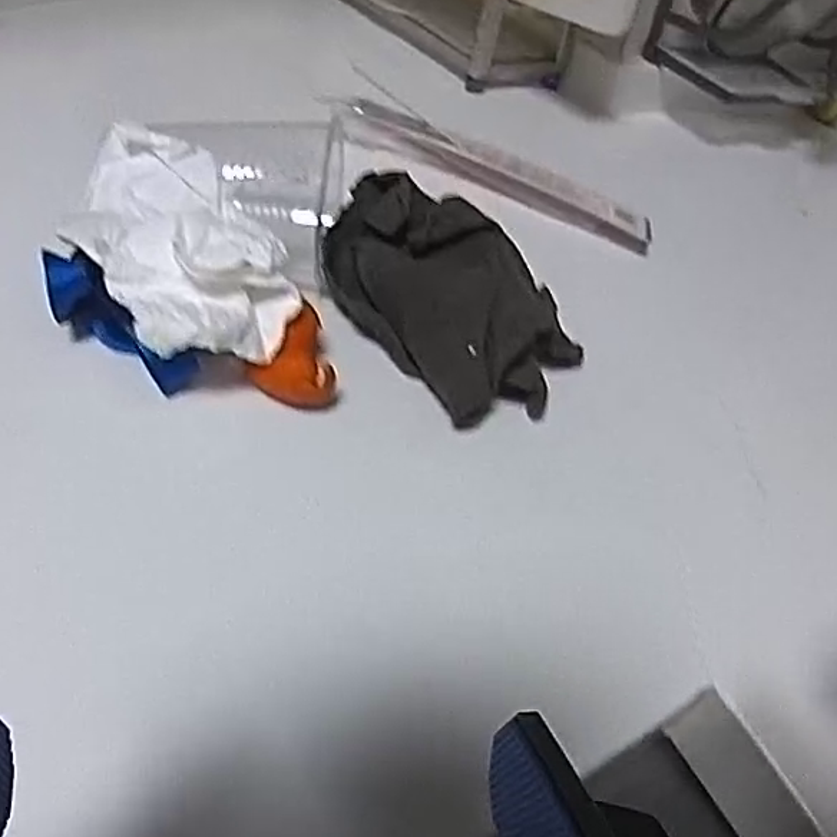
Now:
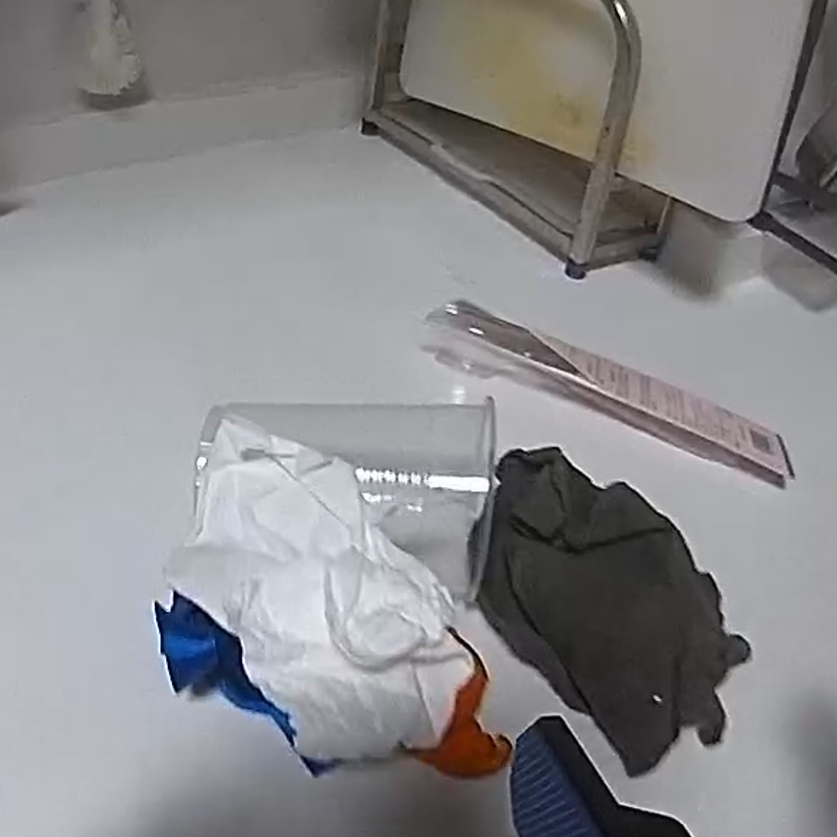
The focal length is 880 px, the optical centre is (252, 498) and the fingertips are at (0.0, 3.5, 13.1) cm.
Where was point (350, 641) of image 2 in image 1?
[192, 264]
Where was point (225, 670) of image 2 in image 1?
[94, 296]
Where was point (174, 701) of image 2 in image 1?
[60, 346]
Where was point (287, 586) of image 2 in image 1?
[149, 234]
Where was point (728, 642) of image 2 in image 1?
[556, 336]
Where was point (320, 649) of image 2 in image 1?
[169, 275]
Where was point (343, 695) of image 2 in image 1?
[184, 307]
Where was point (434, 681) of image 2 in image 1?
[268, 311]
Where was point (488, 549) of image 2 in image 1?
[339, 247]
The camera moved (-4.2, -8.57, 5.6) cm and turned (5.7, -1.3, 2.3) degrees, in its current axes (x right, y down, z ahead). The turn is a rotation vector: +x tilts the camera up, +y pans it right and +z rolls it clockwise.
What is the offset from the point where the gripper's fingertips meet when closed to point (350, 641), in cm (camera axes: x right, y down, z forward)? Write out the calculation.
Match in image 1: (192, 264)
Lens distortion: small
With the camera's turn undone = (192, 264) rotated by (-5.7, 1.3, -2.3) degrees = (206, 358)
Shift in y = 358 - 641 = -283 px
Pixels from centre = 358 - 498 = -140 px
Depth = (focal length * move down - pixels from centre * move ahead) / shift = (880 * (-8.57) - (-140) * 5.6) / (-283) = (-7541.6 - (-784)) / (-283) = -6757.6 / (-283) = 23.9 cm
Right of the camera = (x - centre x) * depth / focal length = (350 - 252) * 23.9 / 880 = 2.7 cm
Down from the camera = (y - centre y) * depth / focal length = (641 - 498) * 23.9 / 880 = 3.9 cm
From the fingertips = (right, down, depth) - fingertips = (2.7, 3.9, 23.9) - (0.0, 3.5, 13.1) = (2.7, 0.4, 10.8) cm
Would the fingertips close on that exact spot? no
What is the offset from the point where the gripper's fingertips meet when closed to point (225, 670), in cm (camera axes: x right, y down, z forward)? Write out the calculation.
Match in image 1: (94, 296)
Lens distortion: small
With the camera's turn undone = (94, 296) rotated by (-5.7, 1.3, -2.3) degrees = (111, 393)
Shift in y = 393 - 670 = -277 px
Pixels from centre = 393 - 498 = -105 px
Depth = (focal length * move down - pixels from centre * move ahead) / shift = (880 * (-8.57) - (-105) * 5.6) / (-277) = (-7541.6 - (-588)) / (-277) = -6953.6 / (-277) = 25.1 cm
Right of the camera = (x - centre x) * depth / focal length = (225 - 252) * 25.1 / 880 = -0.8 cm
Down from the camera = (y - centre y) * depth / focal length = (670 - 498) * 25.1 / 880 = 4.9 cm
From the fingertips = (right, down, depth) - fingertips = (-0.8, 4.9, 25.1) - (0.0, 3.5, 13.1) = (-0.8, 1.4, 12.0) cm
Would the fingertips close on that exact spot? no
